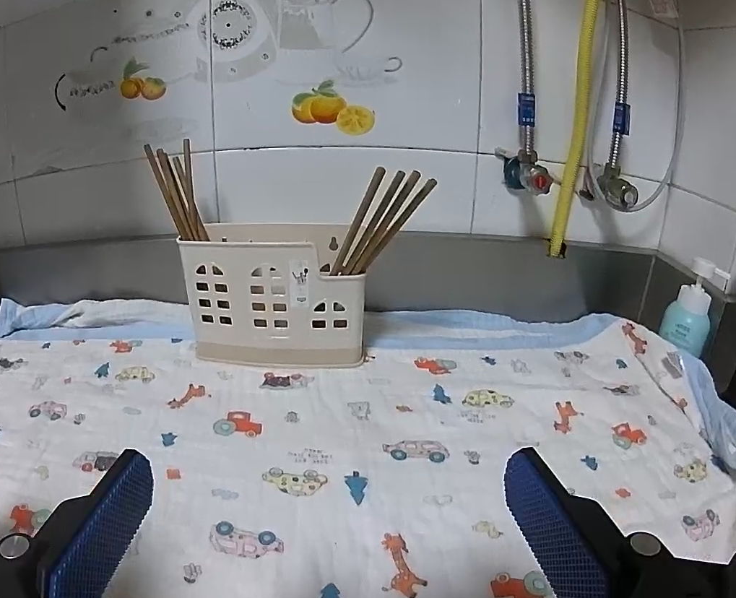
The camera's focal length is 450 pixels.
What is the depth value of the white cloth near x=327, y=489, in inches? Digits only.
12.5
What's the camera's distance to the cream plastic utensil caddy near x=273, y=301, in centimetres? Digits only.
44.3
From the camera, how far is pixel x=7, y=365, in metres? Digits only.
0.426
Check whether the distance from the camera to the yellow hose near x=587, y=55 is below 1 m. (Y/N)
Y.
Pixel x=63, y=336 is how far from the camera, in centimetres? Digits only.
50.4
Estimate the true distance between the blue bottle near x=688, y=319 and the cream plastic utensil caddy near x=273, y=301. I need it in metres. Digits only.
0.493
